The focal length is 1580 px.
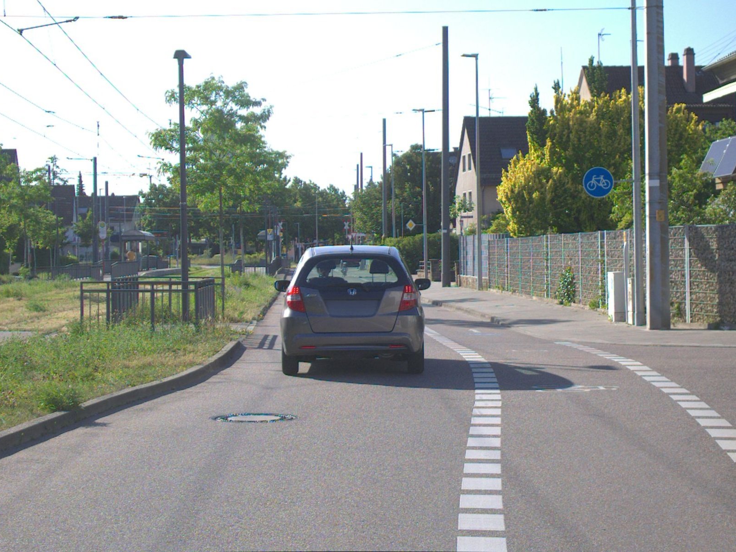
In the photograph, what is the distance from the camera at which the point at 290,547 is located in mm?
8051

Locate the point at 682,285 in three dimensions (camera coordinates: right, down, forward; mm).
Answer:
(5779, 173, 29083)

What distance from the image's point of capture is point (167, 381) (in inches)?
650

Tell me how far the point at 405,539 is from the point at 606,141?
4643 cm

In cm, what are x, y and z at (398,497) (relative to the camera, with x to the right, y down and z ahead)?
(19, 136, 977)

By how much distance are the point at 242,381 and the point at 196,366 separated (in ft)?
3.37

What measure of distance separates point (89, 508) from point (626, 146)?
152 ft

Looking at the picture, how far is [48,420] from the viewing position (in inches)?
511

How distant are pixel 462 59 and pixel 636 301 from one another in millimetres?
35399

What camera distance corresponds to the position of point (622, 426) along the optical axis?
13.3m

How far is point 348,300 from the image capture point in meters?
17.2

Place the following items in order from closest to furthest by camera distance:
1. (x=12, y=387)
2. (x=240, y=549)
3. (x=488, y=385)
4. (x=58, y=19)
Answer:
(x=240, y=549)
(x=12, y=387)
(x=488, y=385)
(x=58, y=19)

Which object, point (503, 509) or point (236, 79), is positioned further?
point (236, 79)

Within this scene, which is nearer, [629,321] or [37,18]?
[37,18]

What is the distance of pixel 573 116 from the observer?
54666 millimetres

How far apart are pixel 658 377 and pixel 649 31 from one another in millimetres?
14351

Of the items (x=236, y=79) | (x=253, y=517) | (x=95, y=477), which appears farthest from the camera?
(x=236, y=79)

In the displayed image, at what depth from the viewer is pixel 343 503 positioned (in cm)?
946

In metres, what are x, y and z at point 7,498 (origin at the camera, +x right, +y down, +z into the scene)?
(-2.16, 1.33, 9.41)

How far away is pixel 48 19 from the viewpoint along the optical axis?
28.9 metres

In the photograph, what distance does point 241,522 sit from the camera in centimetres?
875

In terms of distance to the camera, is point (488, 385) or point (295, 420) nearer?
point (295, 420)

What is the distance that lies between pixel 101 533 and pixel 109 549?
1.53 ft
